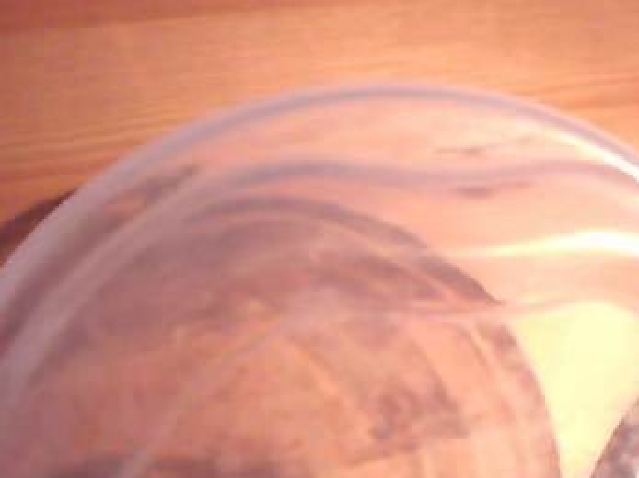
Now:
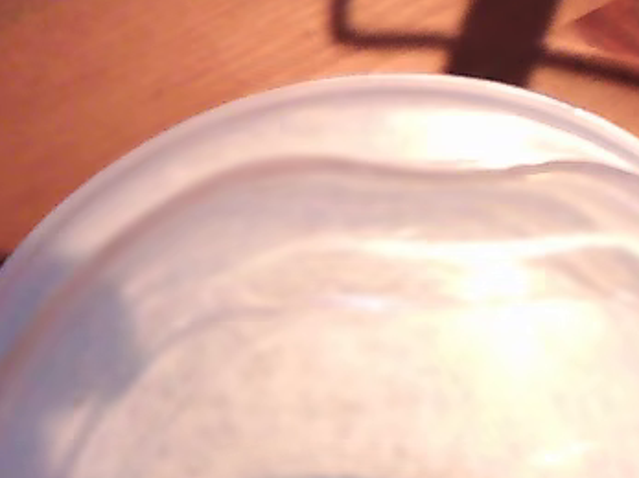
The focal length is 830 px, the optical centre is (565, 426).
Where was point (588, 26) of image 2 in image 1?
out of view
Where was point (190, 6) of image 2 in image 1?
out of view
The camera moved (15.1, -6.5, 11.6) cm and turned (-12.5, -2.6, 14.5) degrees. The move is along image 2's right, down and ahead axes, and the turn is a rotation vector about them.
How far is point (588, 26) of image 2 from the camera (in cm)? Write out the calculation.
Match in image 1: out of view, so can't triangulate
Estimated depth ≈ 20.0 cm
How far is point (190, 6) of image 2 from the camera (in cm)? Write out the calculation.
Match in image 1: out of view, so can't triangulate
Estimated depth ≈ 17.4 cm
